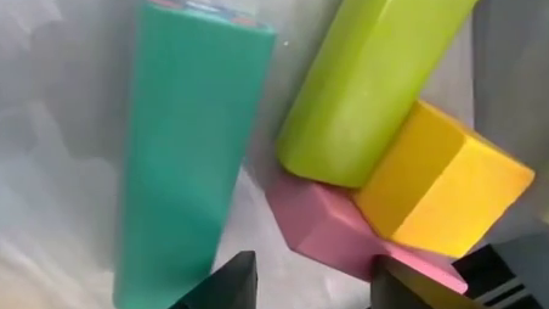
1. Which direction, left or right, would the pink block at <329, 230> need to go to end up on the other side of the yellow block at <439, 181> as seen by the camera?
right
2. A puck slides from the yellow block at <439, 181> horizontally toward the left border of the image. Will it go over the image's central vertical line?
yes
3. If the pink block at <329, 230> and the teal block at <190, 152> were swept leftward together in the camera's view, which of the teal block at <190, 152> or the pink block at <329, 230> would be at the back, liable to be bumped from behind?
the pink block
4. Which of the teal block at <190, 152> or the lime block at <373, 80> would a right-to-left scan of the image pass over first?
the lime block
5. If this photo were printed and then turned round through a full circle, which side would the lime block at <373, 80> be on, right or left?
right
